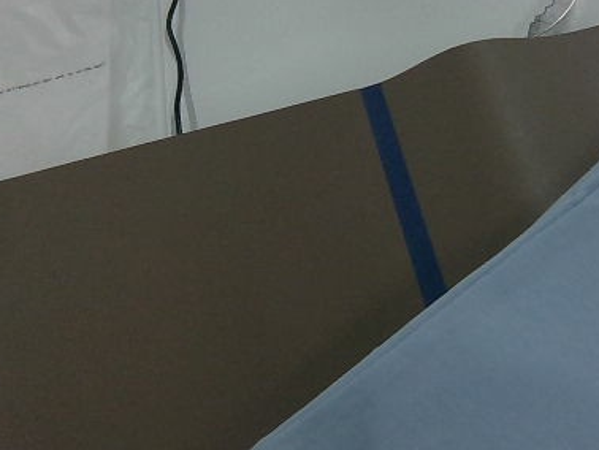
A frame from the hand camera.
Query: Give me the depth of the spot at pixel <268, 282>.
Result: 12.1 inches
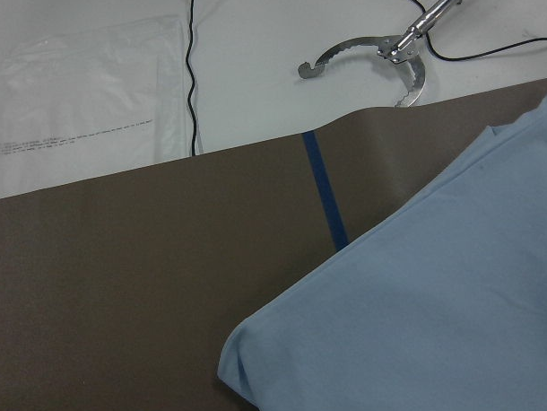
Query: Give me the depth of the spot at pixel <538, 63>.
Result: 20.1 inches
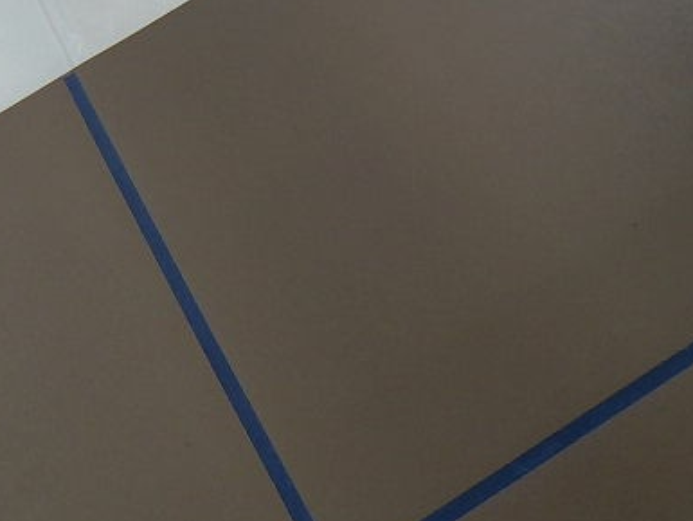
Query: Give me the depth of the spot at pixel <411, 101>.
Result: 22.0 inches
